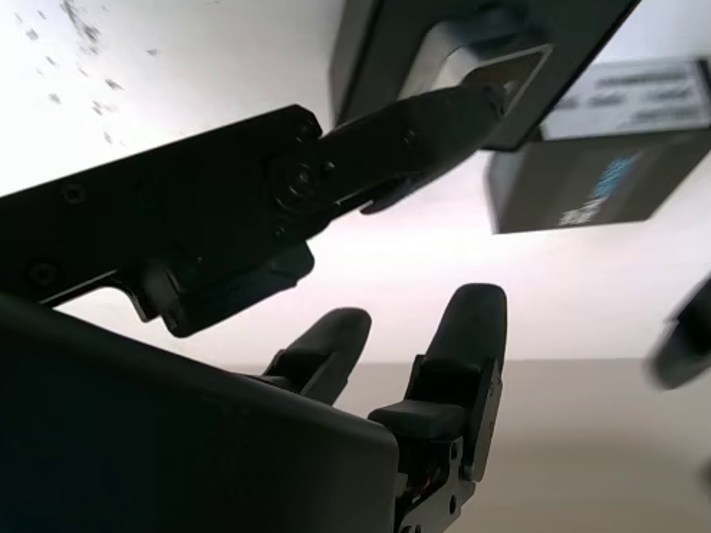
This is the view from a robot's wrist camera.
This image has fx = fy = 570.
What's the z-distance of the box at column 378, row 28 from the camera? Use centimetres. 18.7 centimetres
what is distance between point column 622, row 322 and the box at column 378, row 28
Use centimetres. 55.5 centimetres
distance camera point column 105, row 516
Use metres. 0.054 metres
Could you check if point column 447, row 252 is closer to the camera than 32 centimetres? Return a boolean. false
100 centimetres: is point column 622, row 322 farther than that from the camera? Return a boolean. false
